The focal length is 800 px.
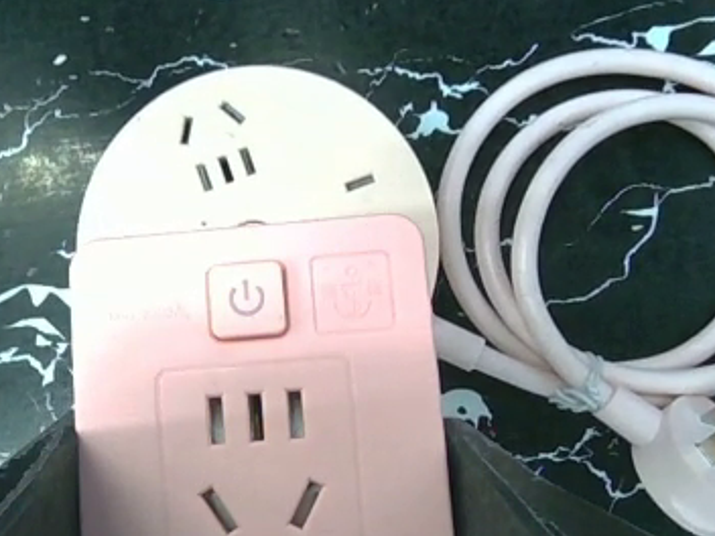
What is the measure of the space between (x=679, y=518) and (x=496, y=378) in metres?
0.061

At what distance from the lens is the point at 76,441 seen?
12.2cm

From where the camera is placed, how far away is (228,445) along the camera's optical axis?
123mm

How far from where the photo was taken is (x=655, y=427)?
217mm

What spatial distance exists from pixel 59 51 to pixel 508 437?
0.185m

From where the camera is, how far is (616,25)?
0.250 metres

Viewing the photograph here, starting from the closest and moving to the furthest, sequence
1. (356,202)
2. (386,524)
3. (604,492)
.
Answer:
(386,524), (356,202), (604,492)

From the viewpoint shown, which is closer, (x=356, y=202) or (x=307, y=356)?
(x=307, y=356)

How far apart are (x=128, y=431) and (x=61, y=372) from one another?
0.436ft

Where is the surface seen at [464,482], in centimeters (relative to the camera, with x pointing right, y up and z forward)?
(1.6, -3.3, 12.3)

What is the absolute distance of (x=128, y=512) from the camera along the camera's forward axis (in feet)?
0.394

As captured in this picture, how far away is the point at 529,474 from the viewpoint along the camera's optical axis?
0.369 ft

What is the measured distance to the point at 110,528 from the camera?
0.392 ft

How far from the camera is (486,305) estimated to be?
0.774ft

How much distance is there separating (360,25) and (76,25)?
91mm

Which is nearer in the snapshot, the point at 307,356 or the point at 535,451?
the point at 307,356

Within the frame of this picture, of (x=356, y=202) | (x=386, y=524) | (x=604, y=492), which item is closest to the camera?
(x=386, y=524)

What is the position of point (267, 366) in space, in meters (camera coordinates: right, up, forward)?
(-0.014, -0.016, 0.126)

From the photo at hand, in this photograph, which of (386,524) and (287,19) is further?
(287,19)

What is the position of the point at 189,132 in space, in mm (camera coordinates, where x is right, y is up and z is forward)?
(-44, 35, 209)

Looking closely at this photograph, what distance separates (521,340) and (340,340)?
114mm

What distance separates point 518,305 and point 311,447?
4.63 inches

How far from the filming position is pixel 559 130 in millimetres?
246
